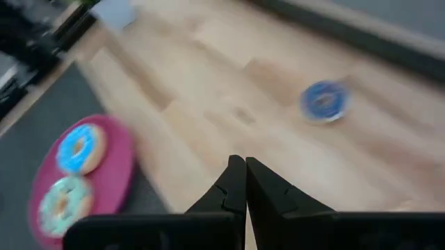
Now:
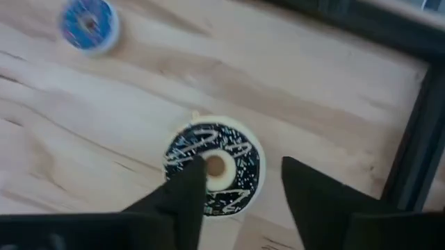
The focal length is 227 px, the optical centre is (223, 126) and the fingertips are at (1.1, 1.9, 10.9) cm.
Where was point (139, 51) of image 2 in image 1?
[355, 129]
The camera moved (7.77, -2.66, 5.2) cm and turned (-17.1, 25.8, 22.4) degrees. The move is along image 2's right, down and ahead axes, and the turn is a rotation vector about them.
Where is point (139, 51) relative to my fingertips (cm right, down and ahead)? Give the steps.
In image 1: (355, 129)
Lens distortion: small
With the camera's turn undone = (355, 129) rotated by (17.1, -25.8, -22.4) degrees = (226, 35)
Shift in x = 226 - 139 = 87 px
Pixels from centre = 226 - 223 = 3 px
Depth = (focal length * move right - pixels from centre * move ahead) / shift = (227 * 7.77 - 3 * 5.2) / 87 = (1763.79 - 15.6) / 87 = 1748.19 / 87 = 20.1 cm
Right of the camera = (x - centre x) * depth / focal length = (139 - 223) * 20.1 / 227 = -7.4 cm
Down from the camera = (y - centre y) * depth / focal length = (51 - 126) * 20.1 / 227 = -6.6 cm
From the fingertips = (right, down, depth) - fingertips = (-7.4, -6.6, 20.1) - (1.1, 1.9, 10.9) = (-8.5, -8.5, 9.2) cm
Between the fingers? no
